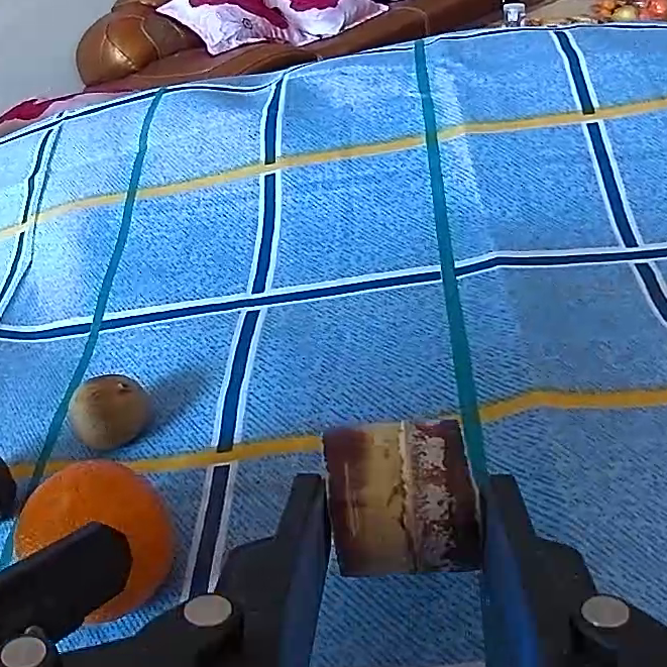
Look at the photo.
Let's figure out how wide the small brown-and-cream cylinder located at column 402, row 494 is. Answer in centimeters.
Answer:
2.6 cm.
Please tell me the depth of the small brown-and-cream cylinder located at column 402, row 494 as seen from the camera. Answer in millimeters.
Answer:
106 mm.
